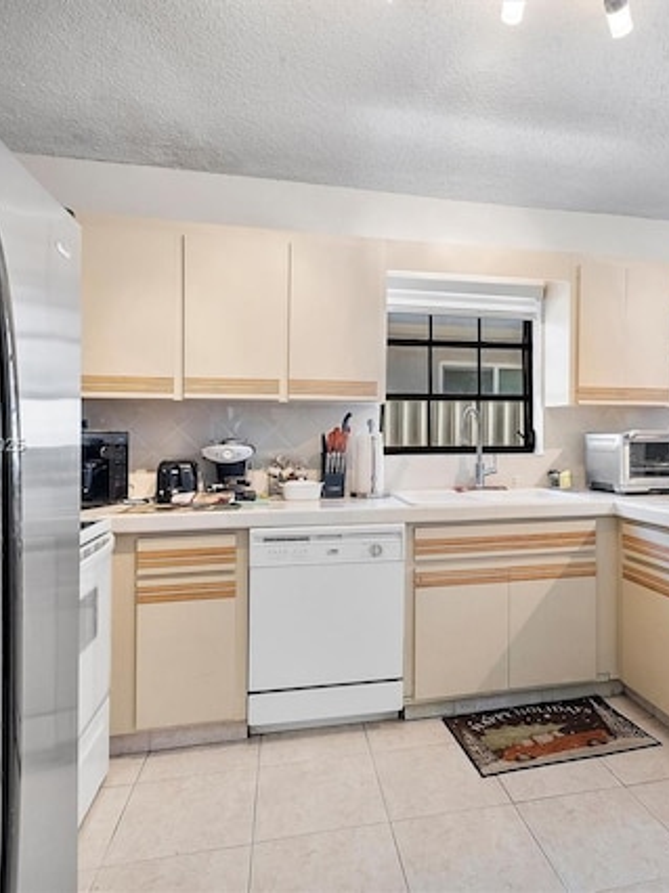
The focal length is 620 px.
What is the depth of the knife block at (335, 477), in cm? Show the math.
Edge pixels: (334, 450), (332, 498)
True size ≈ 23.2 cm
Size in pixels = √((334 − 332)² + (498 − 450)²) = 48 px
Distance from the camera = focal length × true size ÷ size in pixels = 620 × 23.2 ÷ 48 = 299.7 cm
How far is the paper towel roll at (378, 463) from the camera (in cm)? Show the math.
Edge pixels: (376, 430), (378, 497)
True size ≈ 32.8 cm
Size in pixels = √((378 − 376)² + (497 − 430)²) = 67 px
Distance from the camera = focal length × true size ÷ size in pixels = 620 × 32.8 ÷ 67 = 303.5 cm
